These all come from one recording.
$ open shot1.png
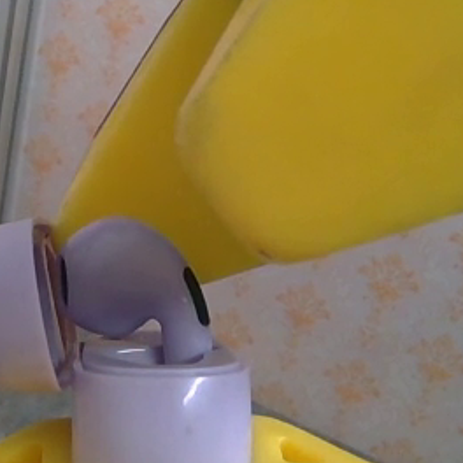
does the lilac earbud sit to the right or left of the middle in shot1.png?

Left

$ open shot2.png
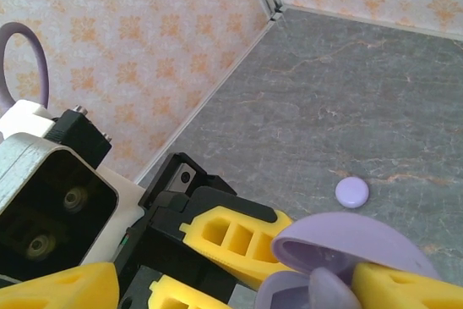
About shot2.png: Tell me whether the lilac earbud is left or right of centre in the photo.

Right

